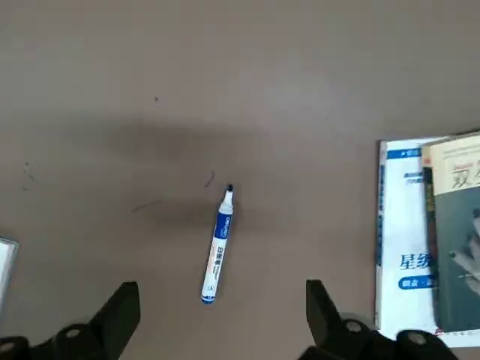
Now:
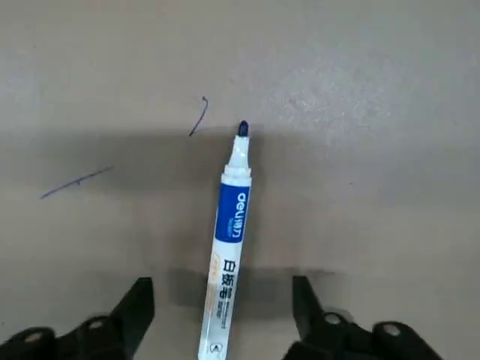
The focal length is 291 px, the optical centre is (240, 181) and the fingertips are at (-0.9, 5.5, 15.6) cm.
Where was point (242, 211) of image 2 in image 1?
[227, 225]
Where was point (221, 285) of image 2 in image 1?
[216, 258]
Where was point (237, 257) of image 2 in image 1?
[224, 246]
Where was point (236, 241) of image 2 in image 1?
[224, 239]
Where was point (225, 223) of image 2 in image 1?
[219, 230]
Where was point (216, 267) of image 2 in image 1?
[214, 250]
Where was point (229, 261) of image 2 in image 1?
[220, 247]
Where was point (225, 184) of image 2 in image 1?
[220, 213]
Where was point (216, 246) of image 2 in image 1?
[214, 240]
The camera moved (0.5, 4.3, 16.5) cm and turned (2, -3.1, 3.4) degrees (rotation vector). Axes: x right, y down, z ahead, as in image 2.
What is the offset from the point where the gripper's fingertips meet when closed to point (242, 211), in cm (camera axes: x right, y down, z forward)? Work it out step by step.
Match in image 1: (227, 225)
Lens distortion: small
Corrected for the turn = (227, 225) rotated by (-2, 3.1, -3.4) degrees = (246, 236)
Parallax in y = 236 - 211 = 25 px
Pixels from centre = 236 - 181 = 55 px
Depth = (focal length * move down - pixels from centre * move ahead) / parallax = (291 * 4.3 - 55 * 16.5) / 25 = (1251.3 - 907.5) / 25 = 343.8 / 25 = 13.8 cm
Right of the camera = (x - centre x) * depth / focal length = (242 - 240) * 13.8 / 291 = 0.1 cm
Down from the camera = (y - centre y) * depth / focal length = (211 - 181) * 13.8 / 291 = 1.4 cm
Offset = (right, down, depth) - fingertips = (0.1, 1.4, 13.8) - (-0.9, 5.5, 15.6) = (1.0, -4.1, -1.8) cm
Would closing now pinch that exact spot? no
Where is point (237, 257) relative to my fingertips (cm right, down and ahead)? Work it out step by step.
Match in image 1: (224, 246)
Lens distortion: small
Corrected for the turn = (224, 246) rotated by (-2, 3.1, -3.4) degrees = (244, 257)
Parallax in x = 244 - 237 = 7 px, too small to triangulate
Depth: about 14.5 cm
Right of the camera = (x - centre x) * depth / focal length = (237 - 240) * 14.5 / 291 = -0.1 cm
Down from the camera = (y - centre y) * depth / focal length = (257 - 181) * 14.5 / 291 = 3.8 cm
Offset = (right, down, depth) - fingertips = (-0.1, 3.8, 14.5) - (-0.9, 5.5, 15.6) = (0.8, -1.7, -1.1) cm
Would closing now pinch that exact spot? maybe
